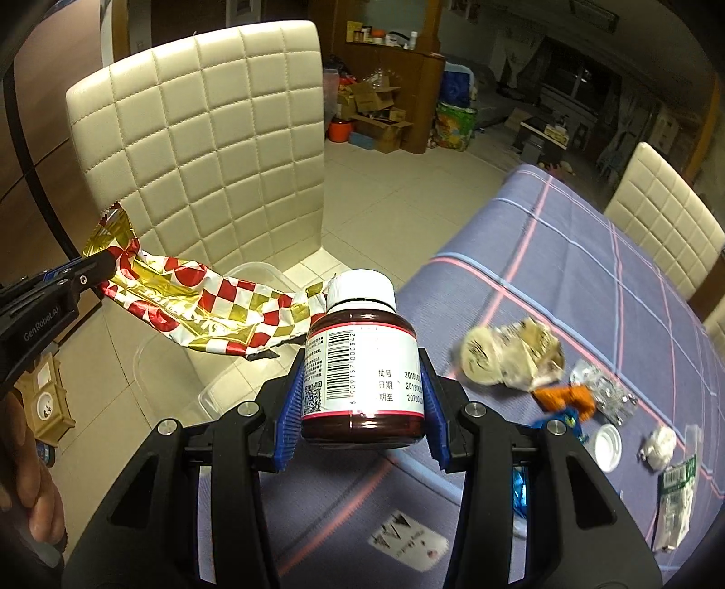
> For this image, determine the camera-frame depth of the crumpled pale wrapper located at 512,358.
14.9 centimeters
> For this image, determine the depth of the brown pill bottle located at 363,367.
8.4 centimeters
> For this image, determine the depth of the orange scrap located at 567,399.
14.3 centimeters
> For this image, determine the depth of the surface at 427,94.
168.4 centimeters
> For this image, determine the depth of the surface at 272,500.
11.4 centimeters
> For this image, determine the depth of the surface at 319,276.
60.9 centimeters
